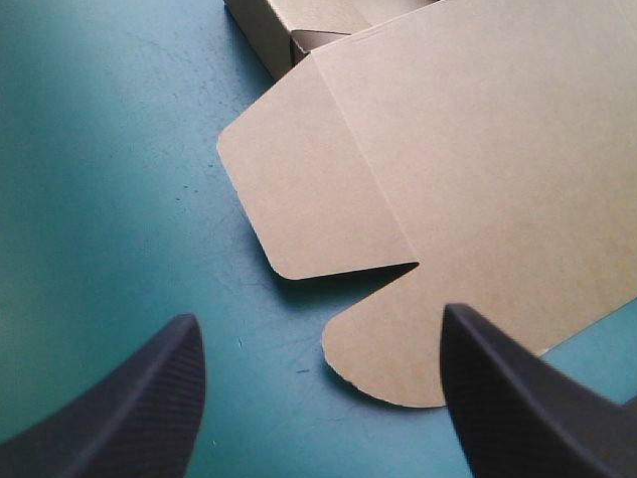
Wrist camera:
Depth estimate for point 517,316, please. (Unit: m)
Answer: 0.357 metres
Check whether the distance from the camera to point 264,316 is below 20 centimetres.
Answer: nope
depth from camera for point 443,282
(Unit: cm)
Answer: 35.9 centimetres
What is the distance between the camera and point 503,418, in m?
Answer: 0.087 metres
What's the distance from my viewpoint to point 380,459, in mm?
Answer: 352 millimetres
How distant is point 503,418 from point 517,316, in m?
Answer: 0.292 metres
